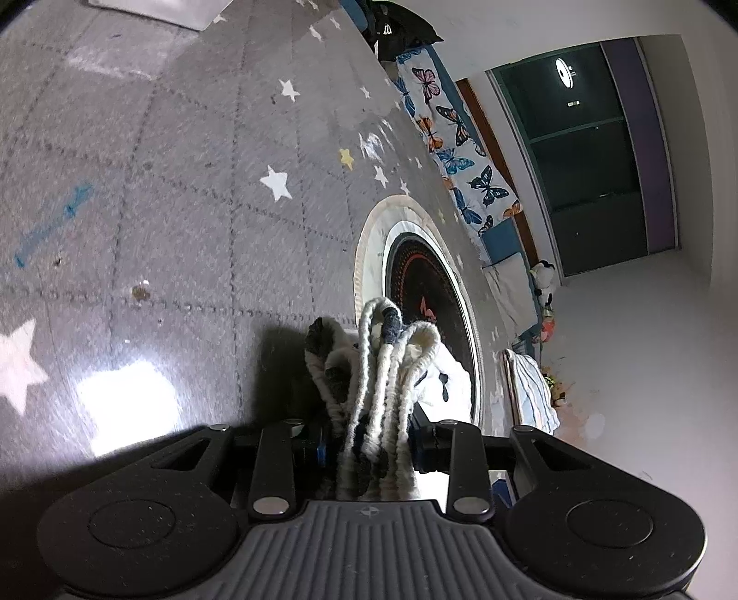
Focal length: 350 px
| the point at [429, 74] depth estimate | 144cm |
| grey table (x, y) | [175, 194] |
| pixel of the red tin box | no red tin box in this image |
